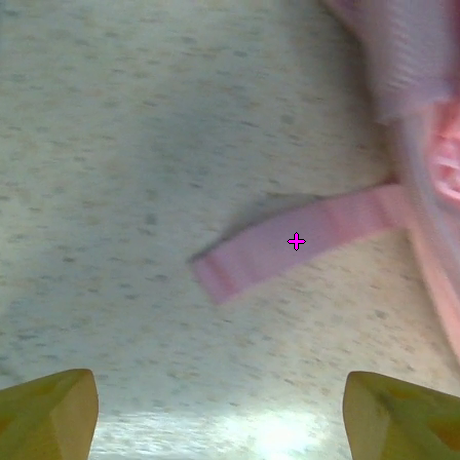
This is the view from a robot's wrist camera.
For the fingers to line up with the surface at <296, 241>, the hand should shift 0.04 m to the right.
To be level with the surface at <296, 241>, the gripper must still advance 0.12 m.
